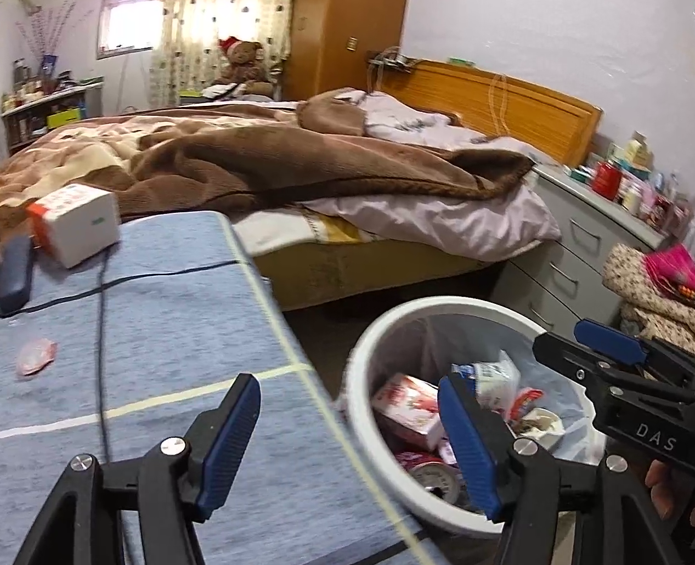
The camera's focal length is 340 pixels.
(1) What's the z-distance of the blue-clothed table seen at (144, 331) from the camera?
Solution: 0.253 meters, roughly.
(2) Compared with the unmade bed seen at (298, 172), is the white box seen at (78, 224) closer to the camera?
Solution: yes
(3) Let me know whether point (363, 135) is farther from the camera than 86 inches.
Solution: no
